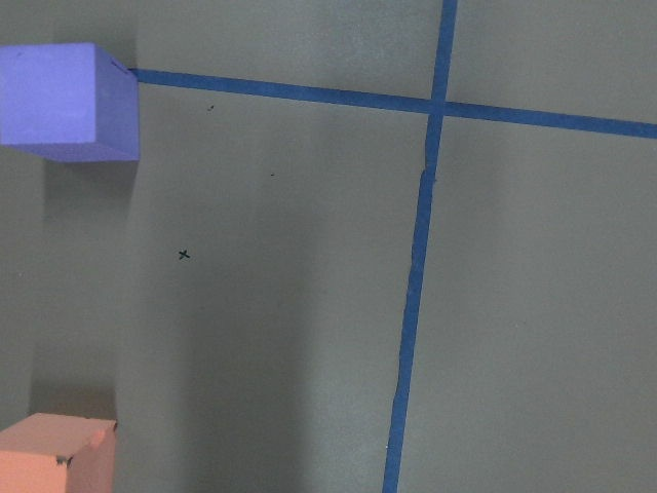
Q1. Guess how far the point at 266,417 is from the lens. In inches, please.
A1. ~13.2 inches

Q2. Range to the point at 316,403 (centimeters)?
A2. ~33.5 centimeters

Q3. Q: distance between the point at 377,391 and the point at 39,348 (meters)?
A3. ~0.244 meters

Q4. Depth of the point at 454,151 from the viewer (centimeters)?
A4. ~33.1 centimeters

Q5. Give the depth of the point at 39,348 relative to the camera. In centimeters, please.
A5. ~34.2 centimeters

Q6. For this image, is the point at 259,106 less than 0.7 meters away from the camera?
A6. yep

